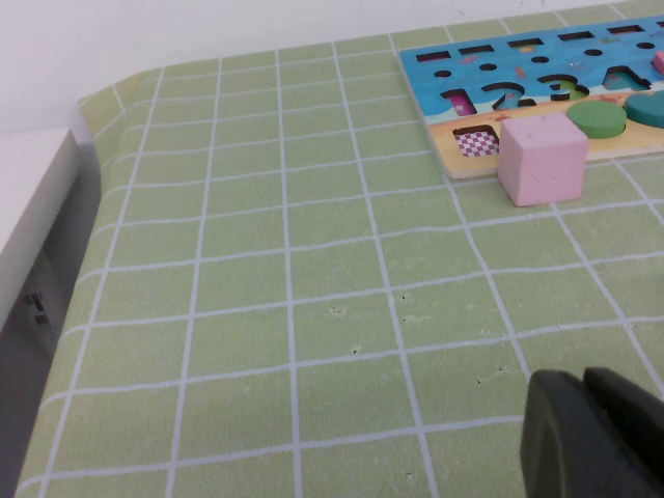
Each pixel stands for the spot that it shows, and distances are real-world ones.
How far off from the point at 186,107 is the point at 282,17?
142mm

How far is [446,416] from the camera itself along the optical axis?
25.0 cm

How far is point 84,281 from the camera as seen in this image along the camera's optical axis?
0.340 meters

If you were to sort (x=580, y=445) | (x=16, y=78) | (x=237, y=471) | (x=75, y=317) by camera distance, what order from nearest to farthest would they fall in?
(x=580, y=445), (x=237, y=471), (x=75, y=317), (x=16, y=78)

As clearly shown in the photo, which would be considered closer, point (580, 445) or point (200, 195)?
point (580, 445)

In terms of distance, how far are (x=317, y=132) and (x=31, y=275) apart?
0.994 ft

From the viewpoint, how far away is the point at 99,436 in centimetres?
25.8

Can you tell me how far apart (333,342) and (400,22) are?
39.8 centimetres

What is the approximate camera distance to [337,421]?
253 millimetres

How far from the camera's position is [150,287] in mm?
330

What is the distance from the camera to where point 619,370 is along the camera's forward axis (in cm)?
25.9

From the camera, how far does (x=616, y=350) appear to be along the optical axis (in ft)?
0.878

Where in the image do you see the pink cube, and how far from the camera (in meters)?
[541, 158], 0.329 meters

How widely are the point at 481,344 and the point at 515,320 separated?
22mm

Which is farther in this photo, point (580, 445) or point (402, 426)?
point (402, 426)

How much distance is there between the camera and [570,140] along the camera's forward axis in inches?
12.92

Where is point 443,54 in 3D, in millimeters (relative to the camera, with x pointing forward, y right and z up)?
(510, 88, 162)

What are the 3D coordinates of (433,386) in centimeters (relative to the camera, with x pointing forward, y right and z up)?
(26.2, 4.1, -5.4)
